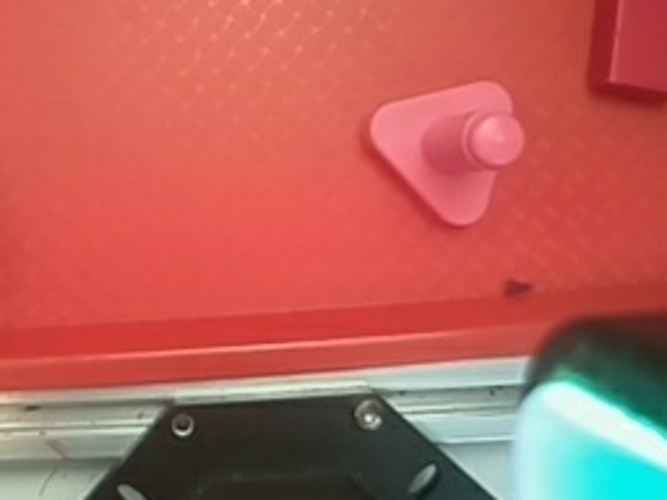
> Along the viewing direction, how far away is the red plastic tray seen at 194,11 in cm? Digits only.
28.8
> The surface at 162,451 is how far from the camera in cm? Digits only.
28.3
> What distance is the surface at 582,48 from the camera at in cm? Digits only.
30.8
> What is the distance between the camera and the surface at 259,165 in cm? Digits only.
29.4
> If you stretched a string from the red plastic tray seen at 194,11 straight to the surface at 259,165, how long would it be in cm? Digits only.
5.8
